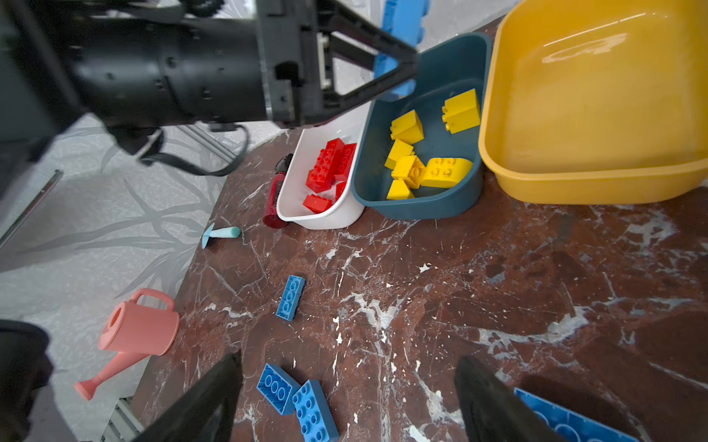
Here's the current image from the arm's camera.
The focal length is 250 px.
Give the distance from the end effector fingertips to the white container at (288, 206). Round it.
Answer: 38 cm
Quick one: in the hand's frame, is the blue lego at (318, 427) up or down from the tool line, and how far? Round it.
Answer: down by 23 cm
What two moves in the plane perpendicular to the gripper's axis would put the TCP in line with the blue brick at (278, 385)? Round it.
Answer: left by 8 cm, then down by 24 cm
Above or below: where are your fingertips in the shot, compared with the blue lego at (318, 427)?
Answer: above
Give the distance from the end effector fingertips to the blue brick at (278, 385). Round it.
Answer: 29 cm
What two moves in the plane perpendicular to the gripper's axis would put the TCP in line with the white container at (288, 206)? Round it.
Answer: left by 10 cm, then down by 9 cm
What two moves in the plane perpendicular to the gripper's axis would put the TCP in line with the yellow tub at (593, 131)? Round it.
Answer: right by 26 cm, then up by 5 cm
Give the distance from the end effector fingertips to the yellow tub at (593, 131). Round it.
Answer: 33 cm
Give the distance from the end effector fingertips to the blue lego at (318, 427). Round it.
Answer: 25 cm
